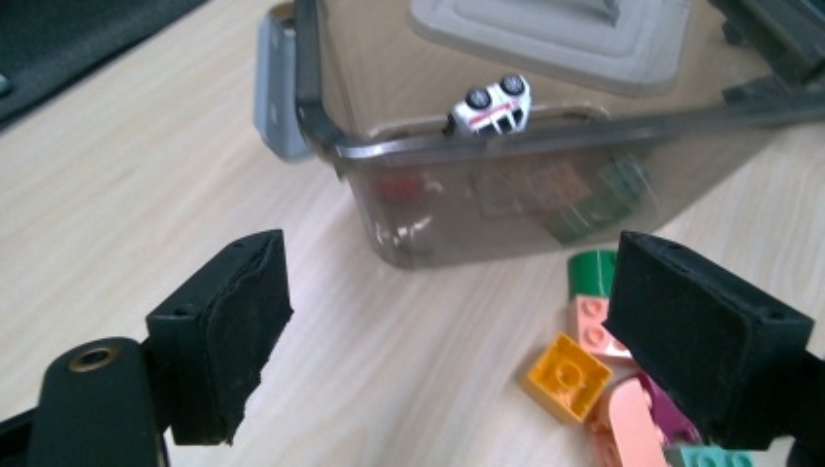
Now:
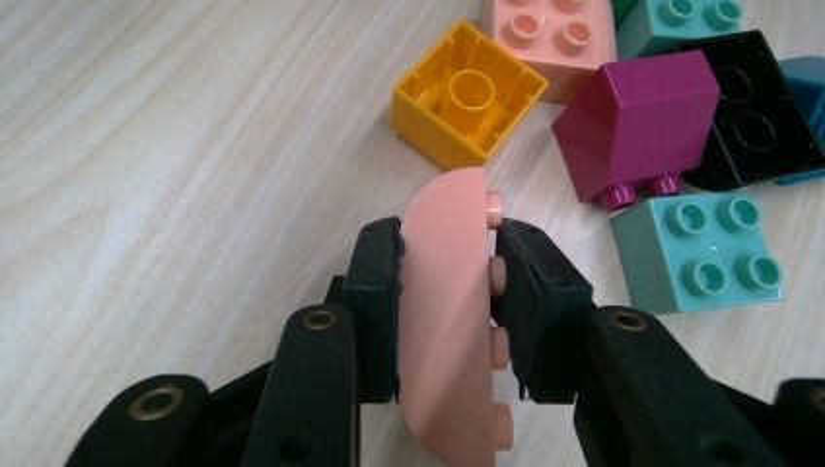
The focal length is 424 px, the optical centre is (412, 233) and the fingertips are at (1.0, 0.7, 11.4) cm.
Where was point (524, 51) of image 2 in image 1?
[597, 349]
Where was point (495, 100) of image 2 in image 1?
[582, 381]
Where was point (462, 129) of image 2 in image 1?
[565, 401]
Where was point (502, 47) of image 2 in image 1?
[585, 348]
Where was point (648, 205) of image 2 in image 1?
[681, 452]
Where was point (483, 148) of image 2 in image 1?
[578, 414]
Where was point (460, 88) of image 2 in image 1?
[562, 374]
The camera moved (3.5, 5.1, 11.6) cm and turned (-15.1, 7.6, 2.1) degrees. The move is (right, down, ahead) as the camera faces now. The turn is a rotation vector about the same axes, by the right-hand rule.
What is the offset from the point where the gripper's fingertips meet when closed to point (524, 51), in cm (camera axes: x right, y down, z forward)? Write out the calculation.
Same point in image 1: (597, 349)
Lens distortion: small
With the camera's turn undone = (597, 349) rotated by (15.1, -7.6, -2.1) degrees = (530, 226)
Disparity in y = 226 − 51 = 175 px
Pixels from centre = 226 − 233 = -7 px
Depth = (focal length × move down − pixels from centre × move ahead) / disparity = (424 × 5.1 − (-7) × 11.6) / 175 = (2162.4 − (-81.2)) / 175 = 2243.6 / 175 = 12.8 cm
Right of the camera = (x − centre x) × depth / focal length = (524 − 412) × 12.8 / 424 = 3.4 cm
Down from the camera = (y − centre y) × depth / focal length = (51 − 233) × 12.8 / 424 = -5.5 cm
From the fingertips = (right, down, depth) − fingertips = (3.4, -5.5, 12.8) − (1.0, 0.7, 11.4) = (2.4, -6.2, 1.4) cm
Would the fingertips close on that exact spot? no
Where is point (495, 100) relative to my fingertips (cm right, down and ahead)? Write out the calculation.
Same point in image 1: (582, 381)
Lens distortion: small
With the camera's turn undone = (582, 381) rotated by (15.1, -7.6, -2.1) degrees = (516, 255)
Disparity in y = 255 − 100 = 155 px
Pixels from centre = 255 − 233 = 22 px
Depth = (focal length × move down − pixels from centre × move ahead) / disparity = (424 × 5.1 − 22 × 11.6) / 155 = (2162.4 − 255.2) / 155 = 1907.2 / 155 = 12.3 cm
Right of the camera = (x − centre x) × depth / focal length = (495 − 412) × 12.3 / 424 = 2.4 cm
Down from the camera = (y − centre y) × depth / focal length = (100 − 233) × 12.3 / 424 = -3.9 cm
From the fingertips = (right, down, depth) − fingertips = (2.4, -3.9, 12.3) − (1.0, 0.7, 11.4) = (1.4, -4.6, 0.9) cm
Would the fingertips close on that exact spot? no
